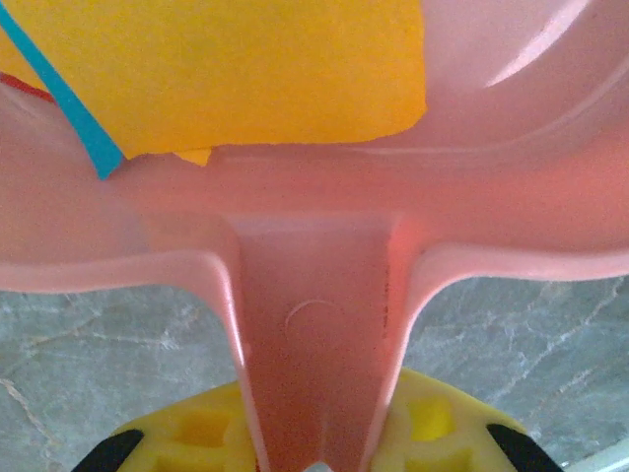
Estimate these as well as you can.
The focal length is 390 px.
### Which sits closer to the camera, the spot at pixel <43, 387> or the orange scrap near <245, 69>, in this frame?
The orange scrap near <245, 69>.

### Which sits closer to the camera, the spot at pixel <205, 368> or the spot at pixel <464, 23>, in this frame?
The spot at pixel <464, 23>.

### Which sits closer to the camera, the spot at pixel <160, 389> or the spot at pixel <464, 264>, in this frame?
The spot at pixel <464, 264>.

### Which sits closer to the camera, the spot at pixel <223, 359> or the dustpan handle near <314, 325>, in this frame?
The dustpan handle near <314, 325>.

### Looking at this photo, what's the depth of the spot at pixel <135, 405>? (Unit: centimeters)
Roughly 12.6 centimetres.

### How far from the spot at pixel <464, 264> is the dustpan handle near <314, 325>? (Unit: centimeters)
Roughly 2.5 centimetres.

